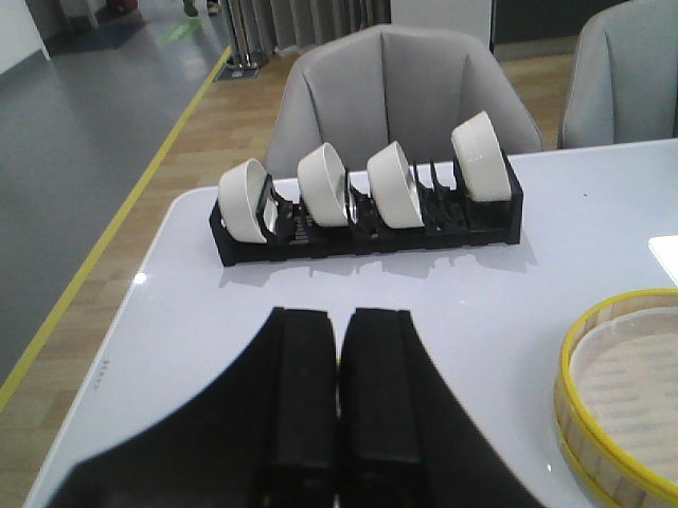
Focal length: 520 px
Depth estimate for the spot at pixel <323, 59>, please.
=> ~94 cm
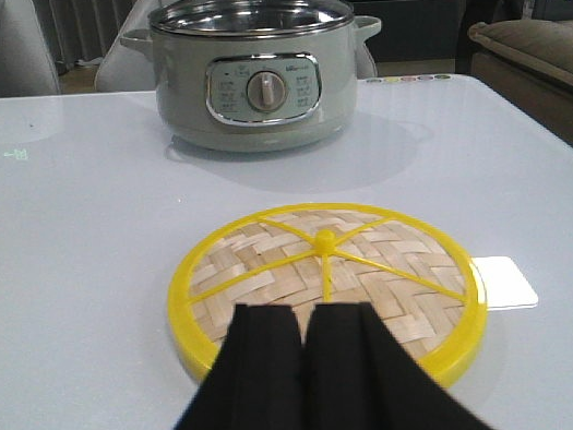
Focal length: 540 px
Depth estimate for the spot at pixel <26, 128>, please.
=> ~72 cm
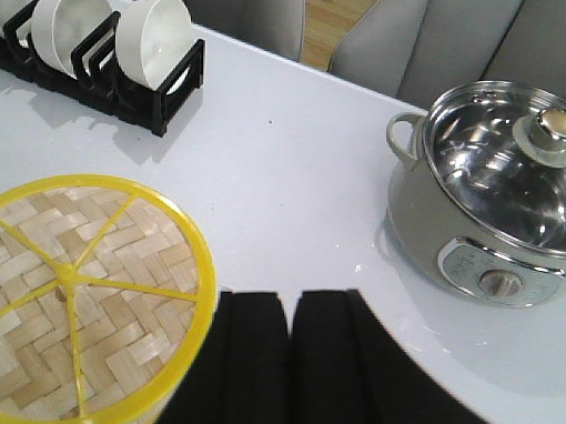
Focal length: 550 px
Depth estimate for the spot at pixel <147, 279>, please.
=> ~44 cm
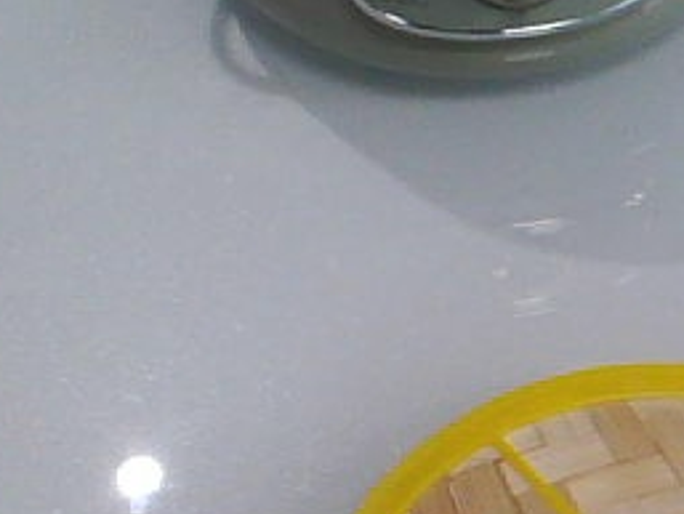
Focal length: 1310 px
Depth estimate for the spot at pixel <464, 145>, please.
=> ~51 cm
